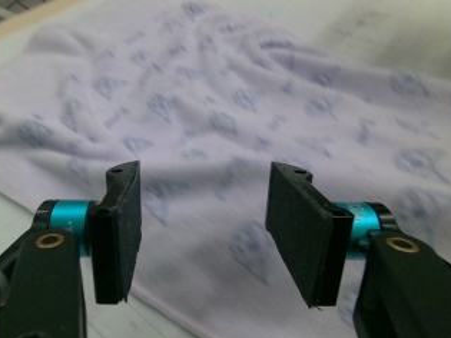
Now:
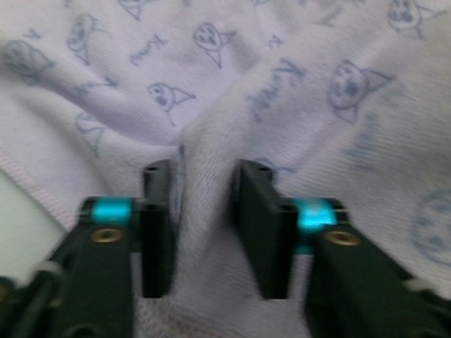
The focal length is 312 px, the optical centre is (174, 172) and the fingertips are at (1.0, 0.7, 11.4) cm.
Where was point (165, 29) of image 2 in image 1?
[128, 103]
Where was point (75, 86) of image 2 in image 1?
[68, 143]
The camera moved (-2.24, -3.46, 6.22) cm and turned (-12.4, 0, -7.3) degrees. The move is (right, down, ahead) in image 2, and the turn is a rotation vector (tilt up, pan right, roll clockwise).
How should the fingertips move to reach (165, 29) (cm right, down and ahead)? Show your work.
In image 1: (128, 103)
Lens distortion: small
With the camera's turn undone = (128, 103) rotated by (12.4, 0, 7.3) degrees = (139, 22)
Shift in x = 139 - 165 = -26 px
Pixels from centre = 139 - 174 = -35 px
Depth = (focal length * move right - pixels from centre * move ahead) / shift = (312 * (-2.24) - (-35) * 6.22) / (-26) = (-698.88 - (-217.7)) / (-26) = -481.18 / (-26) = 18.5 cm
Right of the camera = (x - centre x) * depth / focal length = (165 - 174) * 18.5 / 312 = -0.5 cm
Down from the camera = (y - centre y) * depth / focal length = (29 - 172) * 18.5 / 312 = -8.5 cm
From the fingertips = (right, down, depth) - fingertips = (-0.5, -8.5, 18.5) - (1.0, 0.7, 11.4) = (-1.5, -9.2, 7.1) cm
Would the fingertips close on that exact spot? no
